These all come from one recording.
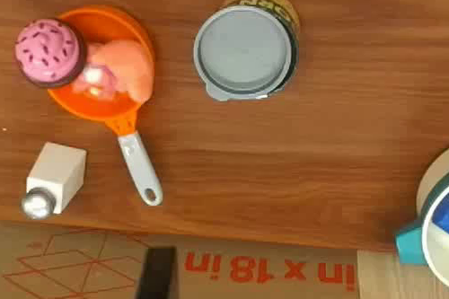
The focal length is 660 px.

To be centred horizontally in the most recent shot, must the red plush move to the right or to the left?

right

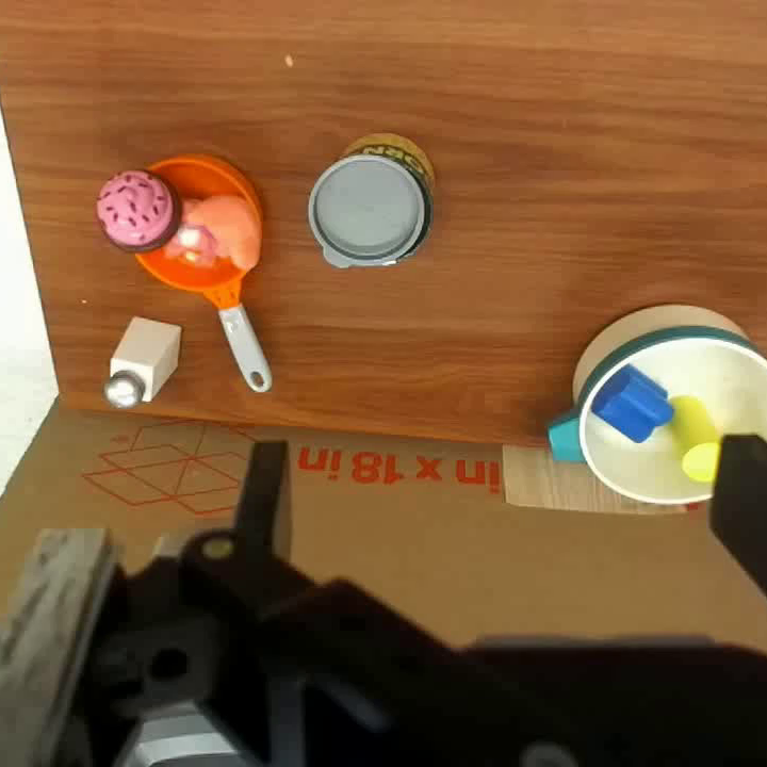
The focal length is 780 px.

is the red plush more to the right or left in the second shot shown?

left

